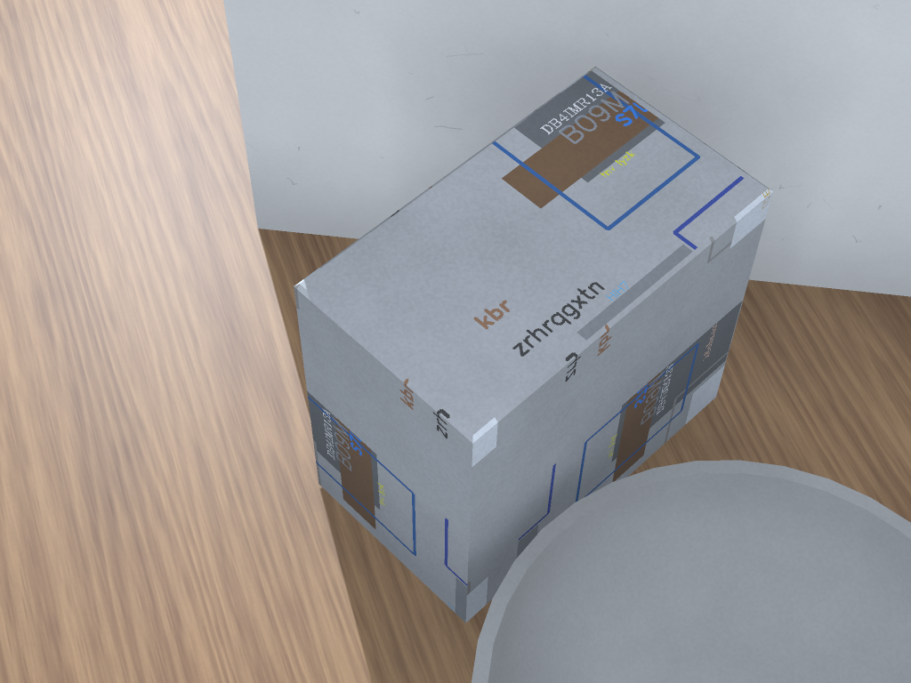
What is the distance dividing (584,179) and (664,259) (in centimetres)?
2.4

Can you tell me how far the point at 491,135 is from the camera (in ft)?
1.119

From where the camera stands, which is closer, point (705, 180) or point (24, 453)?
point (705, 180)

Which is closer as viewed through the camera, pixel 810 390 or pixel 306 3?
pixel 306 3

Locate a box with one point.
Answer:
[526, 331]

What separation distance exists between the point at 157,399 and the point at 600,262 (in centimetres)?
12.1

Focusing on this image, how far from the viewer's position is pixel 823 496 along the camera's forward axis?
0.306 meters

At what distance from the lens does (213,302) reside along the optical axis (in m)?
0.366

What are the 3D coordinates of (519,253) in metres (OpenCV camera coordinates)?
(0.012, -0.016, 0.281)

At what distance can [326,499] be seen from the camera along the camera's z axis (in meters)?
0.335

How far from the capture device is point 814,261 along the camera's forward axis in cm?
36.3

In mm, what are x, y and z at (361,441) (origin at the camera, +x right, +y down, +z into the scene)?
(-18, 20, 299)

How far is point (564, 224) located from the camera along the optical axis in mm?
285

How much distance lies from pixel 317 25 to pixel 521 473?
106mm

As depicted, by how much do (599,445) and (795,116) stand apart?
8.3cm

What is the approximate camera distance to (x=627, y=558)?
31.3 centimetres

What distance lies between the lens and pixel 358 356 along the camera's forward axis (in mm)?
274

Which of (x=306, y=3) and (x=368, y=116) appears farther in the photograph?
(x=368, y=116)
